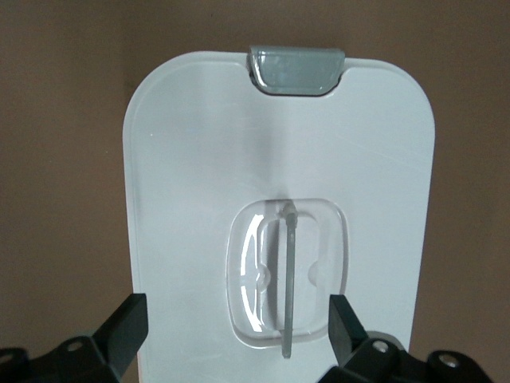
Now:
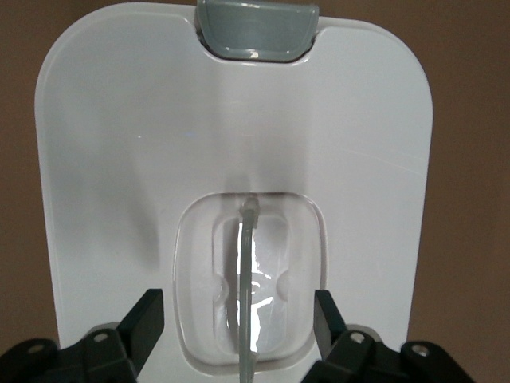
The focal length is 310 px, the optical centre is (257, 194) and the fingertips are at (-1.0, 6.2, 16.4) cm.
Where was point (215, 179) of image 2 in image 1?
[261, 189]
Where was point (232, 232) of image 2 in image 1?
[274, 231]
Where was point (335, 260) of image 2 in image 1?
[355, 253]
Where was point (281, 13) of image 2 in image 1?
[315, 58]
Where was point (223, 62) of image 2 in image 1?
[270, 97]
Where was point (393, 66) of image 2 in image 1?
[402, 95]
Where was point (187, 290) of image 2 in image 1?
[237, 278]
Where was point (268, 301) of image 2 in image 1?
[301, 286]
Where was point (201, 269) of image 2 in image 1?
[248, 260]
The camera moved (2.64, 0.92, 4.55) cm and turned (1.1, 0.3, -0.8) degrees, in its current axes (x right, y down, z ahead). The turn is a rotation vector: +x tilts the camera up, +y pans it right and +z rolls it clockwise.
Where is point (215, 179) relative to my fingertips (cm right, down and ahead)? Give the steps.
Match in image 1: (261, 189)
Lens distortion: small
With the camera's turn undone = (261, 189) rotated by (-1.1, -0.3, 0.8) degrees = (259, 195)
Disparity in x = 259 − 215 = 44 px
Pixels from centre = 259 − 257 = 2 px
Depth = (focal length × move right − pixels from centre × move ahead) ÷ disparity = (310 × 2.64 − 2 × 4.55) ÷ 44 = (818.4 − 9.1) ÷ 44 = 809.3 ÷ 44 = 18.4 cm
Right of the camera = (x − centre x) × depth ÷ focal length = (215 − 257) × 18.4 ÷ 310 = -2.5 cm
Down from the camera = (y − centre y) × depth ÷ focal length = (179 − 194) × 18.4 ÷ 310 = -0.9 cm
From the fingertips = (right, down, depth) − fingertips = (-2.5, -0.9, 18.4) − (-1.0, 6.2, 16.4) = (-1.5, -7.1, 2.0) cm
Would closing now pinch that exact spot? no
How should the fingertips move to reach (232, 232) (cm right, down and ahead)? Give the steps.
Match in image 1: (274, 231)
Lens distortion: small
With the camera's turn undone = (274, 231) rotated by (-1.1, -0.3, 0.8) degrees = (272, 237)
Disparity in x = 272 − 232 = 40 px
Pixels from centre = 272 − 257 = 15 px
Depth = (focal length × move right − pixels from centre × move ahead) ÷ disparity = (310 × 2.64 − 15 × 4.55) ÷ 40 = (818.4 − 68.25) ÷ 40 = 750.15 ÷ 40 = 18.8 cm
Right of the camera = (x − centre x) × depth ÷ focal length = (232 − 257) × 18.8 ÷ 310 = -1.5 cm
Down from the camera = (y − centre y) × depth ÷ focal length = (232 − 194) × 18.8 ÷ 310 = 2.3 cm
From the fingertips = (right, down, depth) − fingertips = (-1.5, 2.3, 18.8) − (-1.0, 6.2, 16.4) = (-0.5, -3.9, 2.4) cm
Would closing now pinch that exact spot? no
